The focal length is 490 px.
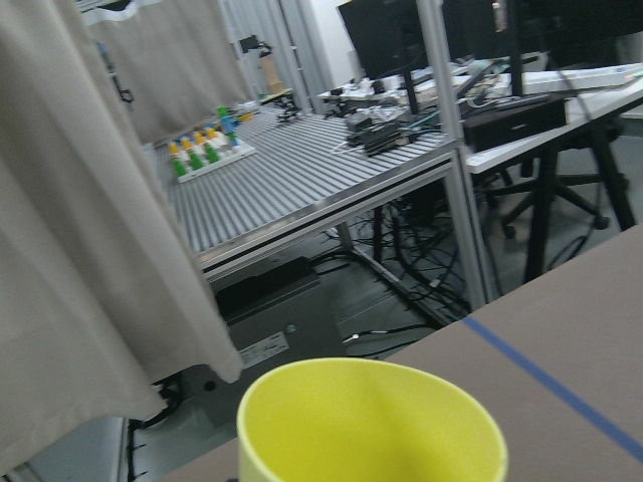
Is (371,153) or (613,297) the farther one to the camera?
(371,153)

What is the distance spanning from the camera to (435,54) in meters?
0.905

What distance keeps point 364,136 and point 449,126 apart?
210 mm

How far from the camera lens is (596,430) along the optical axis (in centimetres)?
33.6

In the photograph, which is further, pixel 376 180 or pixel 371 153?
pixel 371 153

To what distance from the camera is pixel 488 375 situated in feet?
1.331

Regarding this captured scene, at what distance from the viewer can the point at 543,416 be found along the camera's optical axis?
35.8cm

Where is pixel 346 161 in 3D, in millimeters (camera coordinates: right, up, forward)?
(-35, 173, 1060)

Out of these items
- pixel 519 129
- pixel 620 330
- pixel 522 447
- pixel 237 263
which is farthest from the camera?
pixel 519 129

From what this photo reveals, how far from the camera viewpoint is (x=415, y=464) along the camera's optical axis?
183 mm

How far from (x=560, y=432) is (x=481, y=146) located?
729 mm

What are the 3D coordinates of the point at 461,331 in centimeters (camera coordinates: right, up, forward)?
(9.3, -8.5, 46.1)

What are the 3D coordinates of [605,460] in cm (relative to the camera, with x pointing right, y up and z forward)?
(15.7, -14.2, 31.5)

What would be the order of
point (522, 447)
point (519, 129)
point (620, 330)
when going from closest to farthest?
point (522, 447)
point (620, 330)
point (519, 129)

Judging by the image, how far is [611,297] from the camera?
0.445 m

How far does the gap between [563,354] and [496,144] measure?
663 mm

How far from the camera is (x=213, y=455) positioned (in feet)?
1.371

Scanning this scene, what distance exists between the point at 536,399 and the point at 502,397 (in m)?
0.025

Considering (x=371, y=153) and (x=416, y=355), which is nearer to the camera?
(x=416, y=355)

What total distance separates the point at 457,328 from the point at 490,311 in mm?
38

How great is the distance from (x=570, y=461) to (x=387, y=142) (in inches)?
31.85

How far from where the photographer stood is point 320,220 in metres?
0.925

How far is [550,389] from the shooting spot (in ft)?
1.233
